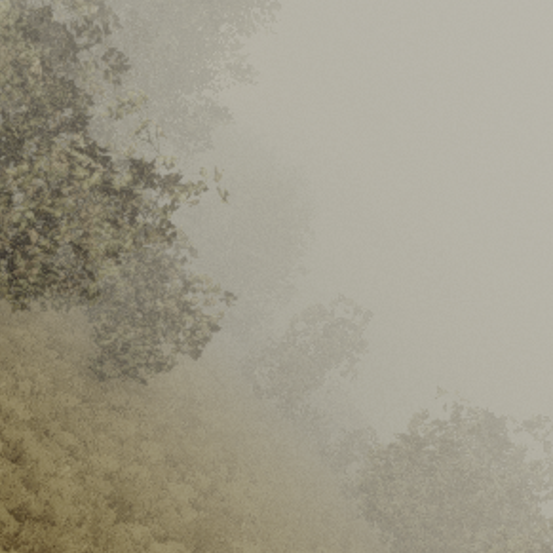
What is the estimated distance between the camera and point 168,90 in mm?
26670

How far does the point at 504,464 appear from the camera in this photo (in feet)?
68.7

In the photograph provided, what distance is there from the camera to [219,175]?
385 inches

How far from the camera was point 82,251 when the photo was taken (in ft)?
30.4

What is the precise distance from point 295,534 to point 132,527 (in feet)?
27.2

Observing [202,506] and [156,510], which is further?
[202,506]

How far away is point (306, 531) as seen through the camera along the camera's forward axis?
16088mm

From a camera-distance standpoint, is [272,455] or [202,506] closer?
[202,506]

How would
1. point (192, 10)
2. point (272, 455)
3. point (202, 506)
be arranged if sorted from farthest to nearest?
point (192, 10)
point (272, 455)
point (202, 506)

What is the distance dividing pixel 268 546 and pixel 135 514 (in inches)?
175

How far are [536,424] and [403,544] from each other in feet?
23.5

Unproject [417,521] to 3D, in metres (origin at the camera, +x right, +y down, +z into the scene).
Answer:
(4.52, 8.01, 19.08)

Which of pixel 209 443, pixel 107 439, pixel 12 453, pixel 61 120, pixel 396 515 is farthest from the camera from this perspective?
pixel 396 515

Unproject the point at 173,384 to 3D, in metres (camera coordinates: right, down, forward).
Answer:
(-3.51, 3.75, 20.02)

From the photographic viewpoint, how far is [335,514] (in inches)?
800

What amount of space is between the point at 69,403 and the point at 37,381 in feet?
2.76

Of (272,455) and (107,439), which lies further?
(272,455)

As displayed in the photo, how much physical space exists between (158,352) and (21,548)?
27.2ft

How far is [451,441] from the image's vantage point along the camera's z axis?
19212 mm

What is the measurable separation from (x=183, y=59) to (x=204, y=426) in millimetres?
15582

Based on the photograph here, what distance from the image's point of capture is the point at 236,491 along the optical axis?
14.3 meters

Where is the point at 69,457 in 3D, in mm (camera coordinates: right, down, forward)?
(-3698, 3231, 10167)

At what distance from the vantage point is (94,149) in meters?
8.93
